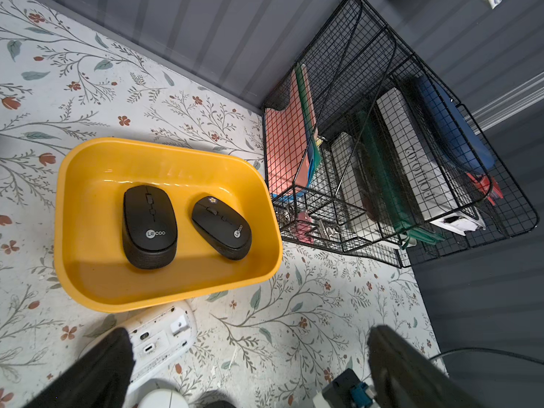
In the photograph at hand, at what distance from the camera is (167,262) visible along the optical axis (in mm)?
278

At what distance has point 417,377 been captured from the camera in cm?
7.4

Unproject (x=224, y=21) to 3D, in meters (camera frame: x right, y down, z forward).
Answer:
(-0.085, -0.298, 0.419)

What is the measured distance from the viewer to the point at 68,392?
0.06 meters

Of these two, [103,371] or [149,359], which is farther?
[149,359]

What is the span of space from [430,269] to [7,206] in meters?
0.83

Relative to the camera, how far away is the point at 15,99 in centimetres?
25.4

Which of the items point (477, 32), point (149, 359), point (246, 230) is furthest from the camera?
point (477, 32)

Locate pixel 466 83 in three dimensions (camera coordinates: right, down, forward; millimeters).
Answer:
(429, -252, 589)

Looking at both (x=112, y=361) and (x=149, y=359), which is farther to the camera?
(x=149, y=359)

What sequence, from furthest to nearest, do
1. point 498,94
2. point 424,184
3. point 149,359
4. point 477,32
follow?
1. point 498,94
2. point 477,32
3. point 424,184
4. point 149,359

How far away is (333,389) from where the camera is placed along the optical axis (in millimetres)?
241

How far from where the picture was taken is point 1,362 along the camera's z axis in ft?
0.59

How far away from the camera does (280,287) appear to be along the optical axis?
0.39m

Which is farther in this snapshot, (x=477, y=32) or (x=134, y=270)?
(x=477, y=32)

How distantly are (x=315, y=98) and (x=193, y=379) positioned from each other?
53.0 centimetres

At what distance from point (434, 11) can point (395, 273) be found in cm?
49.1

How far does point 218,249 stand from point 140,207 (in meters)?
0.11

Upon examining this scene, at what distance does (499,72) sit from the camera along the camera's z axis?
574mm

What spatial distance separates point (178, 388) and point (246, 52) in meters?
0.51

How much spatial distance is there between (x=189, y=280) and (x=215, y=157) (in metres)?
0.15

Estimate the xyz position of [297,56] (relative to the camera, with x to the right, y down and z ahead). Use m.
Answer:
(0.048, -0.272, 0.486)

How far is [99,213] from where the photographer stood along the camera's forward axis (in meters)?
0.26
